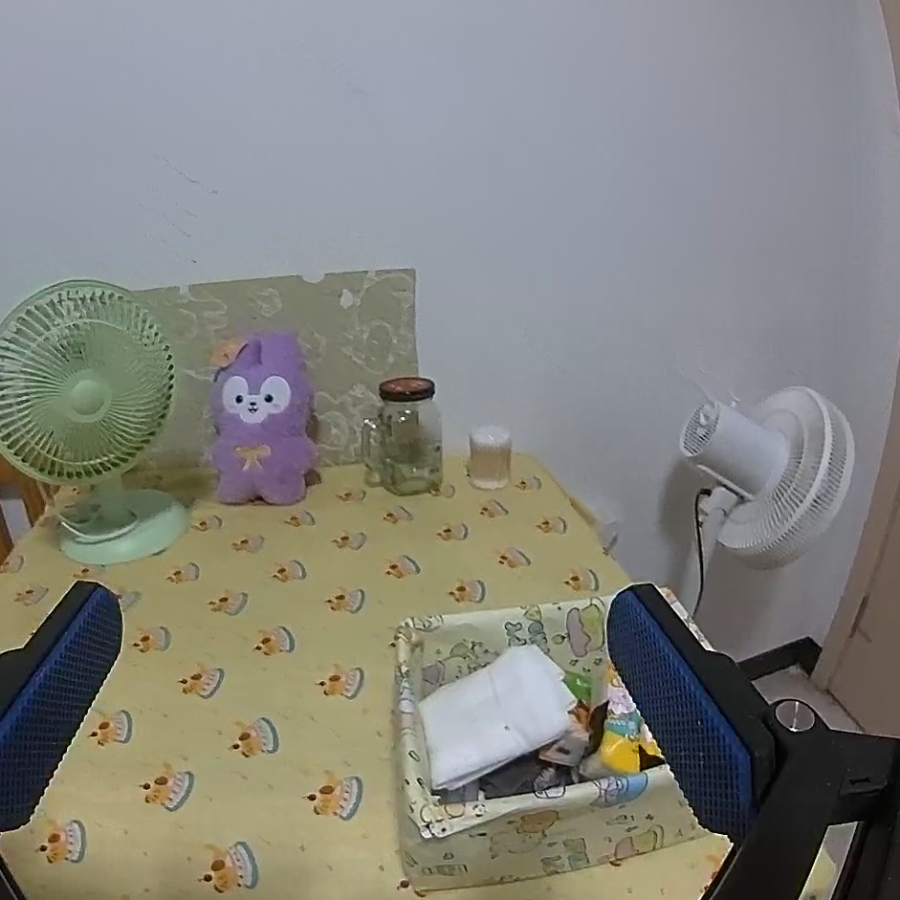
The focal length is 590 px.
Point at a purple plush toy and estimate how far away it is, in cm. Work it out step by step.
Location: (263, 454)
Endpoints: (263, 333), (263, 499)
Apparent size = 499 − 333 = 166 px
True size ≈ 22.1 cm
Depth = focal length × true size / apparent size = 590 × 22.1 / 166 = 78.5 cm
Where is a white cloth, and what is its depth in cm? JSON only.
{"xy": [508, 709], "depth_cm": 29.6}
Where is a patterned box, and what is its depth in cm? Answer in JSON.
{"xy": [619, 817], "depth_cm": 23.0}
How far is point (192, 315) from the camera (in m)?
0.786
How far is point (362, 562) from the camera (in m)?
0.612
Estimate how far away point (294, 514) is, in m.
0.727
